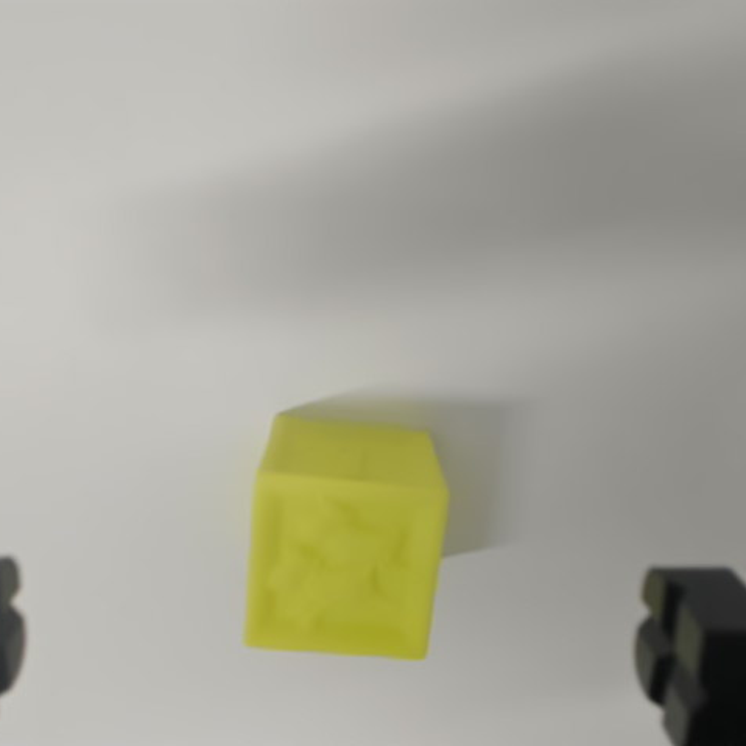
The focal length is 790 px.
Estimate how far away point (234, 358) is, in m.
0.264
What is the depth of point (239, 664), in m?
0.295
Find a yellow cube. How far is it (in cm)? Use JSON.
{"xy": [351, 496], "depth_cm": 21.9}
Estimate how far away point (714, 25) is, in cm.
23.6
